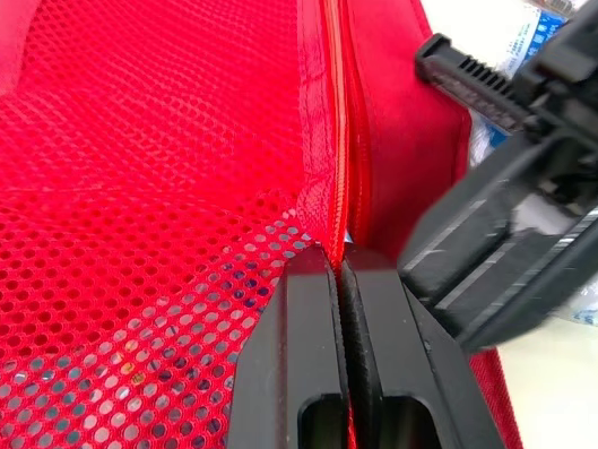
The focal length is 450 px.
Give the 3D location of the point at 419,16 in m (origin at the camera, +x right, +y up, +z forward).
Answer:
(0.050, 0.086, 0.183)

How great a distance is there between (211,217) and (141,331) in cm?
3.5

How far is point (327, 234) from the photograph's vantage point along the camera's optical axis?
0.334 feet

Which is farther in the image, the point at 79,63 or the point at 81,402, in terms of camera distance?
the point at 79,63

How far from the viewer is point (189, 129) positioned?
14.1cm

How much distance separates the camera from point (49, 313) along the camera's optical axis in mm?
114

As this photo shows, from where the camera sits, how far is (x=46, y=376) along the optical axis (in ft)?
0.359

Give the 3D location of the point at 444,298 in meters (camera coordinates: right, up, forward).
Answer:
(0.031, -0.016, 0.095)

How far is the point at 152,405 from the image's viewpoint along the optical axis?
10.7 cm

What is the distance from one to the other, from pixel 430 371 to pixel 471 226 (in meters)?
0.048

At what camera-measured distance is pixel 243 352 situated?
67 millimetres

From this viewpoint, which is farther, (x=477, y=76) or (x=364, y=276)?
(x=477, y=76)

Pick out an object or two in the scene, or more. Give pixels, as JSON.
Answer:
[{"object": "mesh pocket", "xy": [131, 170]}]

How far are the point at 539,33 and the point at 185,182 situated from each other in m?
0.152

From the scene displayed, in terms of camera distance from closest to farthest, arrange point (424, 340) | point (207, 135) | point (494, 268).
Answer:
point (424, 340), point (494, 268), point (207, 135)

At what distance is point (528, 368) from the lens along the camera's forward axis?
0.128 metres

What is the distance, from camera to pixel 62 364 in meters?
0.112

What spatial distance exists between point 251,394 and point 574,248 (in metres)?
0.075
